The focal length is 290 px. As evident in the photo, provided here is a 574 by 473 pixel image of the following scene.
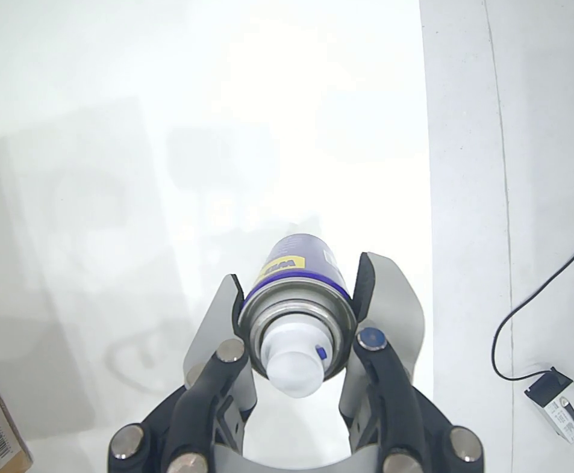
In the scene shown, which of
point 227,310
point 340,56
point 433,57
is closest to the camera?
point 227,310

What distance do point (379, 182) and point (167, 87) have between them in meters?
0.152

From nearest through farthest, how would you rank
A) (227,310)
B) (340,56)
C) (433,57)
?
(227,310) → (340,56) → (433,57)

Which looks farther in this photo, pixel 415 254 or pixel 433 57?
pixel 433 57

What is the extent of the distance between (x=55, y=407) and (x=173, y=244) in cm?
17.4

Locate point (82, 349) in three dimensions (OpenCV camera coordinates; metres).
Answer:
(-0.158, 0.088, 0.224)

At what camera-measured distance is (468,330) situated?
786 millimetres

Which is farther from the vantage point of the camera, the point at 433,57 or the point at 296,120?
the point at 433,57

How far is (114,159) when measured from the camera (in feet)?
0.667

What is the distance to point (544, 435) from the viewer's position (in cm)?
79.5

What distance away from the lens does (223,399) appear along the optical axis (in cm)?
7.2

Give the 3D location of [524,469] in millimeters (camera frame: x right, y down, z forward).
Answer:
(806, 791, 819)

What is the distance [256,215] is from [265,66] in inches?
3.79

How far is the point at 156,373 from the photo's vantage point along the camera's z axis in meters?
0.225

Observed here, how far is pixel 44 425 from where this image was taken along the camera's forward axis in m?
0.235

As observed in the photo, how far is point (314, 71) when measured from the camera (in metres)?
0.194

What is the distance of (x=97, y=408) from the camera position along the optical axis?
23.1 cm

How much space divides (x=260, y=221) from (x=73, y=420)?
0.745ft

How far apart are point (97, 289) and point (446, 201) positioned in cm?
79.4

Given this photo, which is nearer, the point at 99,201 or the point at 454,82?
the point at 99,201

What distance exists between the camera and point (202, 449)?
6.2 centimetres

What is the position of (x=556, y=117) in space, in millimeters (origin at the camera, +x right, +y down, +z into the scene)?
(756, -341, 749)

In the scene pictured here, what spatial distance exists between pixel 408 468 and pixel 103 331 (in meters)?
0.235
